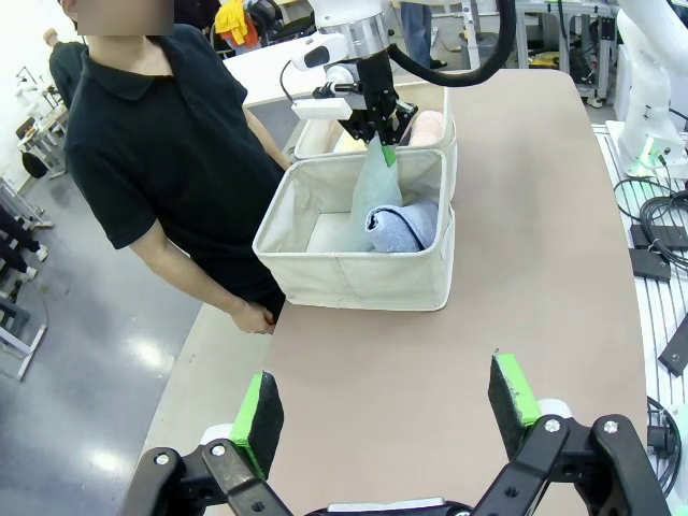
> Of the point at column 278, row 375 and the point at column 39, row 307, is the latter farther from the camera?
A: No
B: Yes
B
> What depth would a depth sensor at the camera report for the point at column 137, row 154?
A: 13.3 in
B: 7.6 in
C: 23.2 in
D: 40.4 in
C
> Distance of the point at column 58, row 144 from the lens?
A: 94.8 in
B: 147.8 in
B
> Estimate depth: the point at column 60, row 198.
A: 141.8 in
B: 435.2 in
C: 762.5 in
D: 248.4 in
A
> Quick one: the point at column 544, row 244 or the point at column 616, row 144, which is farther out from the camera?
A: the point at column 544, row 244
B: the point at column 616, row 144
B
